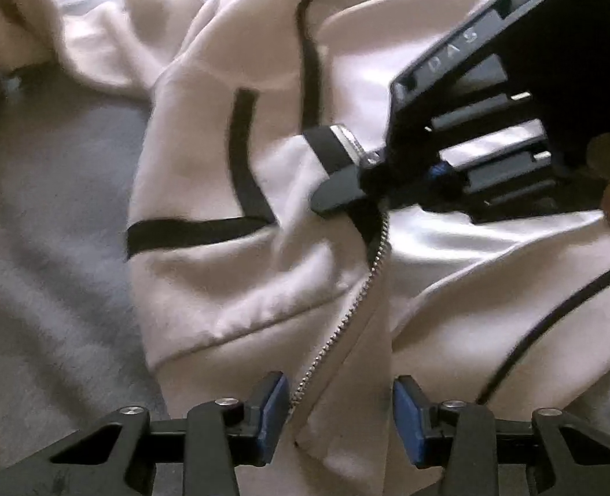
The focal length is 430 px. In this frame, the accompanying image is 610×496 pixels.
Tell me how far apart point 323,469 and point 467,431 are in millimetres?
80

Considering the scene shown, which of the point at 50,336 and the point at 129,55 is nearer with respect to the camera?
the point at 50,336

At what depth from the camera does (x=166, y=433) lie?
94mm

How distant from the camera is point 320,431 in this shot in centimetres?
14.6

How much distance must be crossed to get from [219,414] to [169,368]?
8.6cm

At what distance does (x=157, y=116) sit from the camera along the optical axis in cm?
23.8

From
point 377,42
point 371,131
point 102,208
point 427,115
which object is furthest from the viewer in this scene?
point 377,42

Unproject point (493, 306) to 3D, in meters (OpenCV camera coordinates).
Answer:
(0.099, 0.030, 0.211)

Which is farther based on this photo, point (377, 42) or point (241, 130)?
point (377, 42)

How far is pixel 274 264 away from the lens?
20.3 centimetres

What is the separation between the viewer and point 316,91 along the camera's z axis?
30.0cm

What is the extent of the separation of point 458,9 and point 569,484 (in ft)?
1.695

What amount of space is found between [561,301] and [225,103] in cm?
23.2

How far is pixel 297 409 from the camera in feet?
0.477

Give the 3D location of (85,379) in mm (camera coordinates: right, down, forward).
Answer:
(-106, 61, 181)

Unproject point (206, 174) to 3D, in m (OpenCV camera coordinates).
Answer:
(-0.055, -0.041, 0.235)

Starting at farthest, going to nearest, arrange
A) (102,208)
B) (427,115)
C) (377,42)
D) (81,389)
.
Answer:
(377,42) → (102,208) → (81,389) → (427,115)

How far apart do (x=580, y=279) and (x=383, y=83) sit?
209mm

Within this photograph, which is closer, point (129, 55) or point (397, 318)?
point (397, 318)

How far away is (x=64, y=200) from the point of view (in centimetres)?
24.8

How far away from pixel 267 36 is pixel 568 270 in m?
0.267

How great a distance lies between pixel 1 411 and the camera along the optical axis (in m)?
0.165

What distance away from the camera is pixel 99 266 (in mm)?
220
